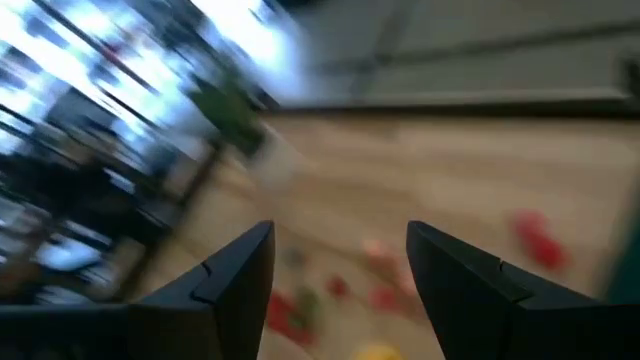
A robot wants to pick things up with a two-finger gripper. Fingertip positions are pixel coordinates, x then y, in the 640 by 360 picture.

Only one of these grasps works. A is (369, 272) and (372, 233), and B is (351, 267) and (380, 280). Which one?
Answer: A

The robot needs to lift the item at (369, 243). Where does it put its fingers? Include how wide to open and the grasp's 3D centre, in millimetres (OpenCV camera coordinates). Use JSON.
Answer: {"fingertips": [[362, 278], [385, 226]], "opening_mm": 70, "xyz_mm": [67, 89, 403]}

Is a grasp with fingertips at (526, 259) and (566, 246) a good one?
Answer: Yes

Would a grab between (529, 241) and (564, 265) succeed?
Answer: No

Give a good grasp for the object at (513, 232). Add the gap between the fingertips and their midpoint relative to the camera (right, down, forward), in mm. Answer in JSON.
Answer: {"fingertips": [[496, 254], [576, 229]], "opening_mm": 72, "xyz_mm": [206, 61, 310]}

